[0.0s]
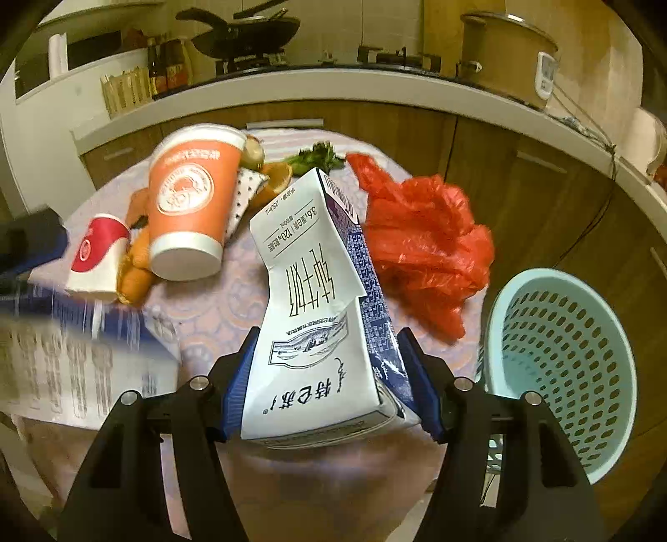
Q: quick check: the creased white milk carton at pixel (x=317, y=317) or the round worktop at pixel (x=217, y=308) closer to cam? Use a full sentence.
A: Of the creased white milk carton at pixel (x=317, y=317) and the round worktop at pixel (x=217, y=308), nearest the camera position is the creased white milk carton.
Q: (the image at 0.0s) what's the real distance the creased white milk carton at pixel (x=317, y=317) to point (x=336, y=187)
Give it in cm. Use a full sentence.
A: The straight-line distance between the creased white milk carton at pixel (x=317, y=317) and point (x=336, y=187) is 7.0 cm.
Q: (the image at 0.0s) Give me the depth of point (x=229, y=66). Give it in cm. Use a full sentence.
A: Looking through the camera, point (x=229, y=66) is about 50.3 cm away.
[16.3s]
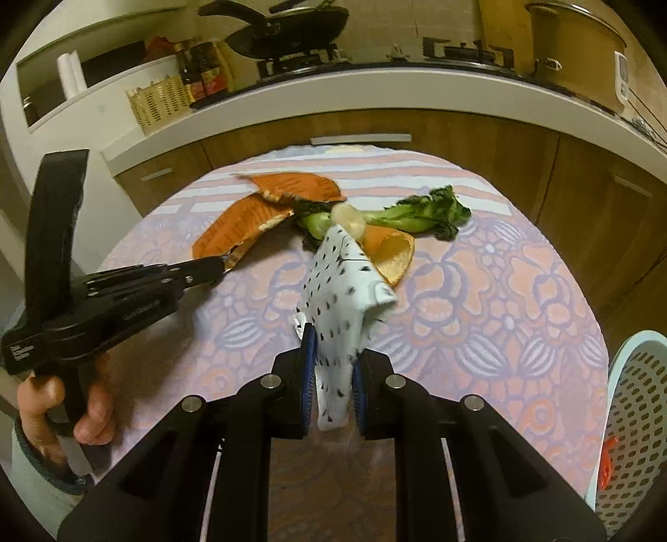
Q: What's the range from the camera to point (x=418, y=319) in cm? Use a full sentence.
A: The distance between the lens and point (x=418, y=319) is 14.8 cm.
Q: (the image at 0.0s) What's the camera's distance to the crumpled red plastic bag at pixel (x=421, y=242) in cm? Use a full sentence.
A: The crumpled red plastic bag at pixel (x=421, y=242) is at a depth of 13.8 cm.
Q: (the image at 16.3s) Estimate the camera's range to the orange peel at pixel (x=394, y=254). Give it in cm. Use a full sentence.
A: Seen from the camera, the orange peel at pixel (x=394, y=254) lies at a depth of 15.7 cm.
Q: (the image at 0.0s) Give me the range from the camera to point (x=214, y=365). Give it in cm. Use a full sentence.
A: The depth of point (x=214, y=365) is 8.5 cm.
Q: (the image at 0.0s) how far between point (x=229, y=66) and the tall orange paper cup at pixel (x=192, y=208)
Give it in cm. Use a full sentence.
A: The estimated distance from the tall orange paper cup at pixel (x=192, y=208) to point (x=229, y=66) is 67.9 cm.
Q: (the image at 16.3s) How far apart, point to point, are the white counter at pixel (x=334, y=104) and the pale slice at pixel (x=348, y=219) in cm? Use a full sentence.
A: The white counter at pixel (x=334, y=104) and the pale slice at pixel (x=348, y=219) sit about 23.5 cm from each other.
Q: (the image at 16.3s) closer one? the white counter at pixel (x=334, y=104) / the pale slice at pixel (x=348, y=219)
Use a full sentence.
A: Comparing the white counter at pixel (x=334, y=104) with the pale slice at pixel (x=348, y=219), the nearer to the camera is the pale slice.
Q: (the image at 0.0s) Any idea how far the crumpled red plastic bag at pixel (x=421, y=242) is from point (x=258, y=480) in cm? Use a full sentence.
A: The real-world distance between the crumpled red plastic bag at pixel (x=421, y=242) and point (x=258, y=480) is approximately 15.4 cm.
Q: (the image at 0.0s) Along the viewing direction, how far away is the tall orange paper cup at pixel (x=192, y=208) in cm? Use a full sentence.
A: The tall orange paper cup at pixel (x=192, y=208) has a depth from the camera of 14.1 cm.
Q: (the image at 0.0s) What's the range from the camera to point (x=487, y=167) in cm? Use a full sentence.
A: Looking through the camera, point (x=487, y=167) is about 39.0 cm away.
